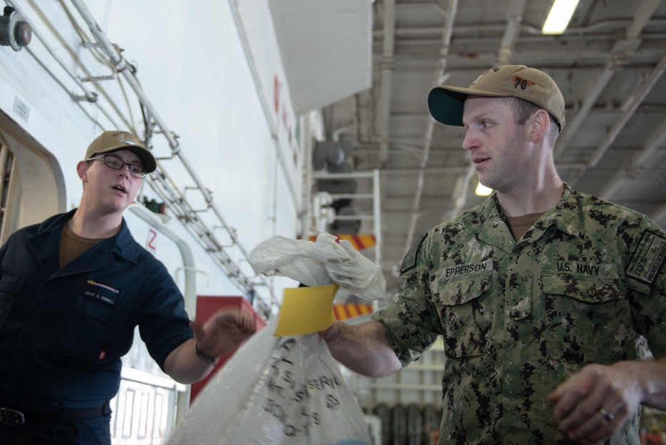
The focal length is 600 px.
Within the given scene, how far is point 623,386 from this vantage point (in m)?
1.02

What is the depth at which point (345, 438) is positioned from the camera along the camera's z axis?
3.86ft

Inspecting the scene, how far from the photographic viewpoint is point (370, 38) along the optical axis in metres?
5.92

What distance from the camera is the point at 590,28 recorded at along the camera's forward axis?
7656 millimetres

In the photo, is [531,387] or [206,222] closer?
[531,387]

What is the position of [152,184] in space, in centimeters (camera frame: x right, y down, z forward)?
(-70, -15, 232)

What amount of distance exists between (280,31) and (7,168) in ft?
13.9

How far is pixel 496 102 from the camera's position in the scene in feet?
5.11

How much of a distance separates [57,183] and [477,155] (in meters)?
1.20

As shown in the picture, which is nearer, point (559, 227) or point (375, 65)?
point (559, 227)

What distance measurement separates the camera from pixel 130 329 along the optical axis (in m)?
1.54

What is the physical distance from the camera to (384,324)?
5.13ft

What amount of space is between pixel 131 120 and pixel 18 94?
0.65 meters

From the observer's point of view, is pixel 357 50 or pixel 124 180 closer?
pixel 124 180

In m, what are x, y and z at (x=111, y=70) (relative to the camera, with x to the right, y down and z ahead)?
(-0.73, -0.50, 1.97)

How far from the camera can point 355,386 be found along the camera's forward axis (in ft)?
48.6

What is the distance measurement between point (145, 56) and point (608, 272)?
5.63ft

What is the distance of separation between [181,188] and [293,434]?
1.74m

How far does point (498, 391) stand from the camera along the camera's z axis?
1.32 meters

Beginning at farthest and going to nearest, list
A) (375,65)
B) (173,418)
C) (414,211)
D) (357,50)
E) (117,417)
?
(414,211), (375,65), (357,50), (173,418), (117,417)

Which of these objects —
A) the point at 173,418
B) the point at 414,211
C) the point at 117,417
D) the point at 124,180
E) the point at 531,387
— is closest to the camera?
the point at 531,387

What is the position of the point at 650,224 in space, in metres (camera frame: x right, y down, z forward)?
(0.72, 0.00, 1.35)

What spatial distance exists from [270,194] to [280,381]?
405 centimetres
